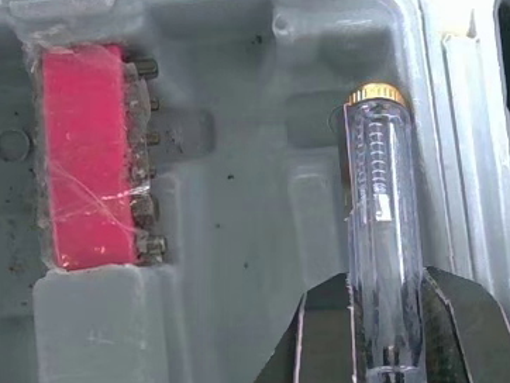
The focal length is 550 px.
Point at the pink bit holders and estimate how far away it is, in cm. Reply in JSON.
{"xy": [95, 158], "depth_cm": 11.1}
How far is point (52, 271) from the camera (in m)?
0.109
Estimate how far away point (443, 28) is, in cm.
11.1
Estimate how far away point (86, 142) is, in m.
0.112
